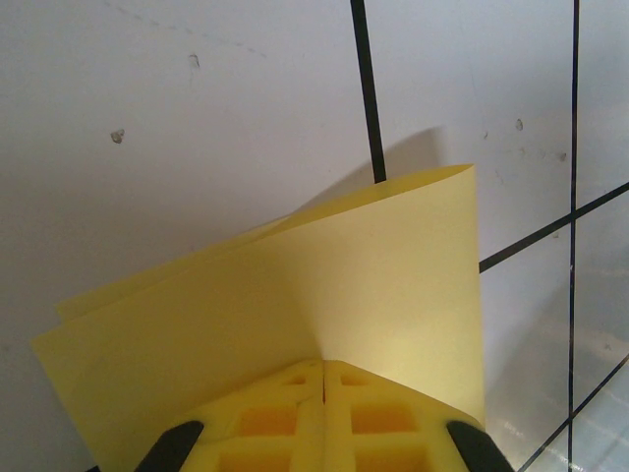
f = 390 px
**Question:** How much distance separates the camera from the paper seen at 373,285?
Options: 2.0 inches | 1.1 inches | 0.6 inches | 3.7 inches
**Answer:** 3.7 inches

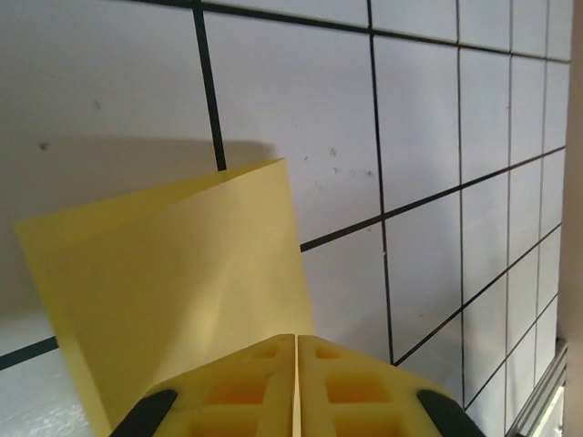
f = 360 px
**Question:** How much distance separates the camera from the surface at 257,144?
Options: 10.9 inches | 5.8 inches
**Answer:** 5.8 inches

